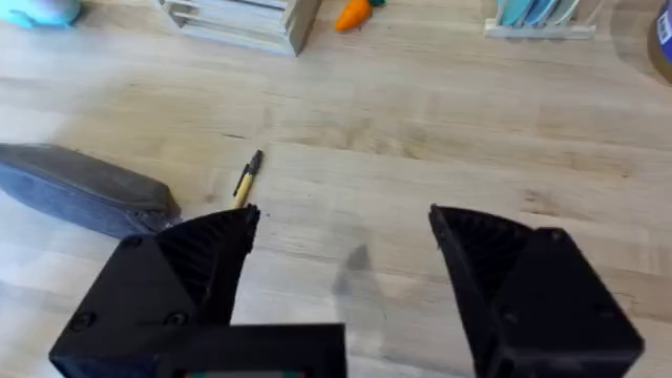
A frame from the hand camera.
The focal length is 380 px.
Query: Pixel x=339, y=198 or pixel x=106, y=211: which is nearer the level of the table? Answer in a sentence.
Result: Pixel x=339, y=198 is lower.
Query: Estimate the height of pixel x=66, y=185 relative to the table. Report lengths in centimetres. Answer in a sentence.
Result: Its height is 8.5 cm.
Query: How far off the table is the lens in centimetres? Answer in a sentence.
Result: The camera is at 44.2 cm.
